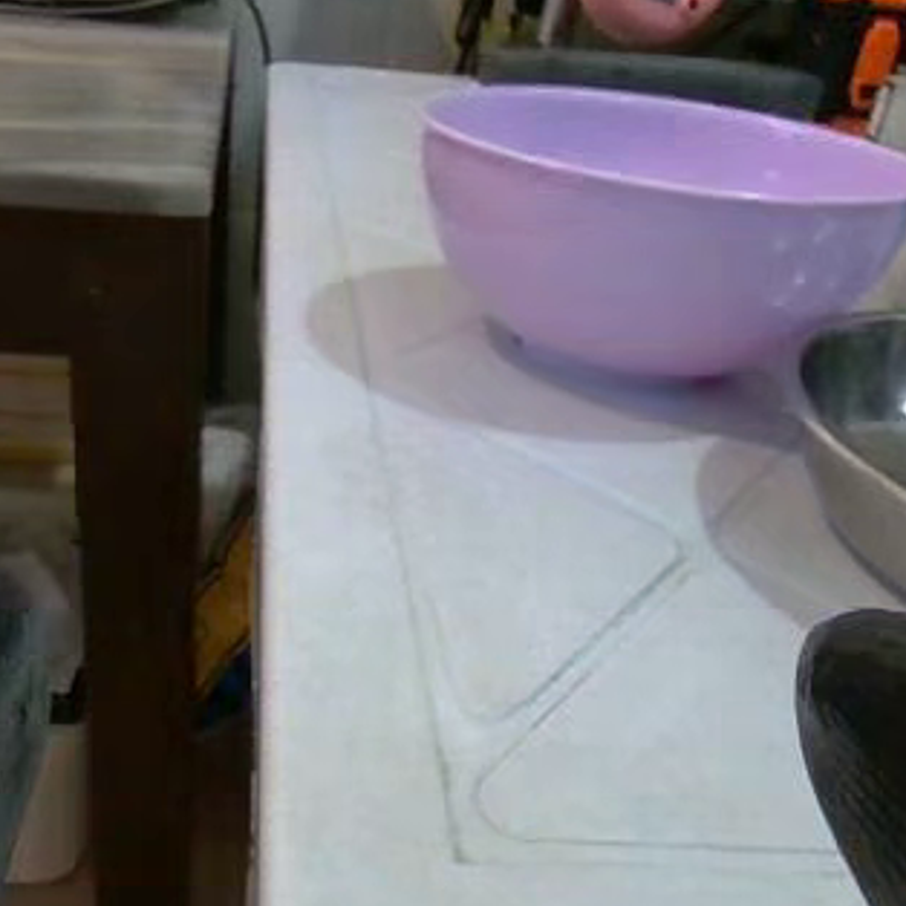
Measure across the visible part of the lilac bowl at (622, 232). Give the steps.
Actual span ≈ 12.0 cm
Edge pixels: (429, 201), (884, 275)
Apparent span = √((884 − 429)² + (275 − 201)²) = 461 px
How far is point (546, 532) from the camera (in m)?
0.263
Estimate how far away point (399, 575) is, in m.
0.241
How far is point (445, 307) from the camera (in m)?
0.383
